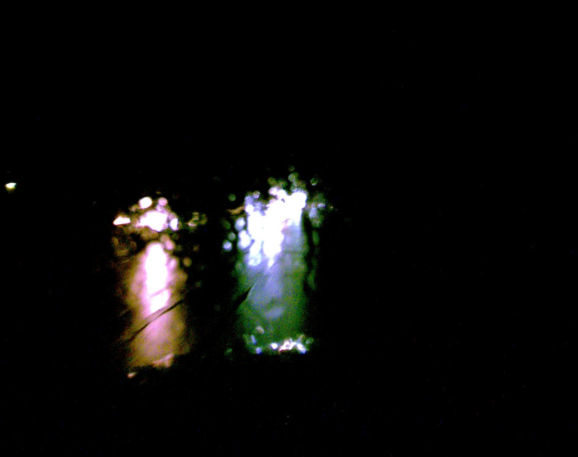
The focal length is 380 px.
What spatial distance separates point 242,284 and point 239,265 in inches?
81.5

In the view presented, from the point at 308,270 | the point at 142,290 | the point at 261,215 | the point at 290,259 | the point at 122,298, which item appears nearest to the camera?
the point at 122,298

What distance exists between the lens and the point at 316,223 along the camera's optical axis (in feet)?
85.8

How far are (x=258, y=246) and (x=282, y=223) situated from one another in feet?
39.7

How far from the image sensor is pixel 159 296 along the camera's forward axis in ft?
21.7

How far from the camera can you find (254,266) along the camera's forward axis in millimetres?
8931

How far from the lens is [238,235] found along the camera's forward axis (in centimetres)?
1751

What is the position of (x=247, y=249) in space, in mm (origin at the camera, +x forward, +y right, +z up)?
(12266, -1320, -674)

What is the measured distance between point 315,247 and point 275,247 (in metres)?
1.38

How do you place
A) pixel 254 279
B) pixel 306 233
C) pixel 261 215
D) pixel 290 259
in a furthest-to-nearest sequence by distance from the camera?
pixel 261 215 → pixel 306 233 → pixel 290 259 → pixel 254 279

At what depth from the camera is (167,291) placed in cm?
682

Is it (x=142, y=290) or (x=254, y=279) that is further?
(x=254, y=279)

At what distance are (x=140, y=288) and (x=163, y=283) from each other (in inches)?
17.7

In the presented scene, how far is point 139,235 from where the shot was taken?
15.7 m

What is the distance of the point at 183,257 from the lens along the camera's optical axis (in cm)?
1055

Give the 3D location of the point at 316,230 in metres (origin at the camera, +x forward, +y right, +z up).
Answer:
(19.72, 1.43, -0.10)

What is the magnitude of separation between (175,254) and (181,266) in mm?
1874

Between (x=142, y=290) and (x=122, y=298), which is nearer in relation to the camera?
(x=122, y=298)

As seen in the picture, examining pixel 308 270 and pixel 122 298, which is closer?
pixel 122 298

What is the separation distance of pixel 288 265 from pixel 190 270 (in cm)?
221

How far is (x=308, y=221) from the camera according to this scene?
2805cm

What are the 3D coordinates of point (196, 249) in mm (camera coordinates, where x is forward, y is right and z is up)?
(12143, -2879, -647)

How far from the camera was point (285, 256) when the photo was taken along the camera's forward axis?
1051 cm
